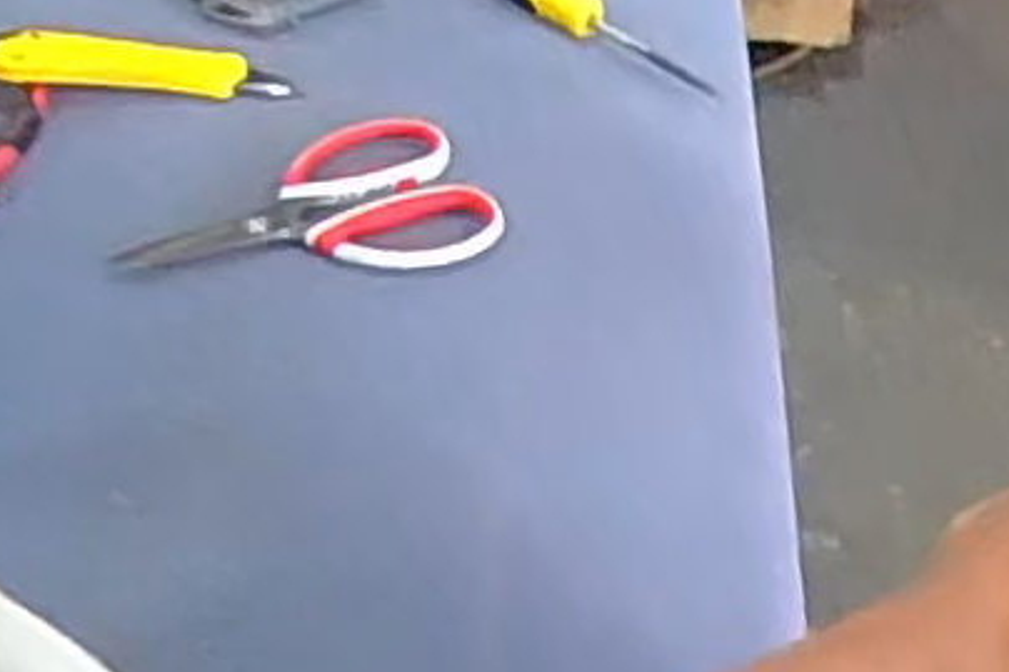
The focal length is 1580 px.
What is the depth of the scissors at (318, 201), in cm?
77.0
